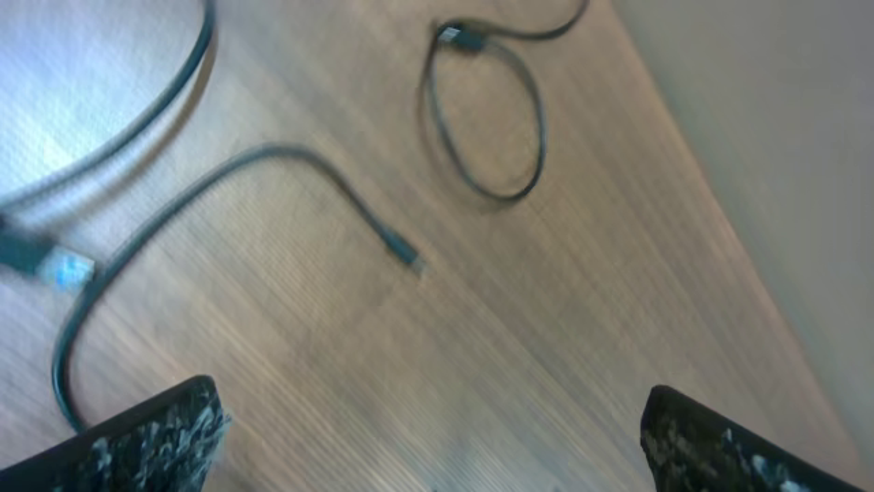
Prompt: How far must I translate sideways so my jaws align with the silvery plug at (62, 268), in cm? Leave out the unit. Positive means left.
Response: 14

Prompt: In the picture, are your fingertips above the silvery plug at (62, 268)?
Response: no

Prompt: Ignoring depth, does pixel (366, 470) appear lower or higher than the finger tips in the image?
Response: lower

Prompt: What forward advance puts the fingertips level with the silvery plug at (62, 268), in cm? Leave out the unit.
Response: 7

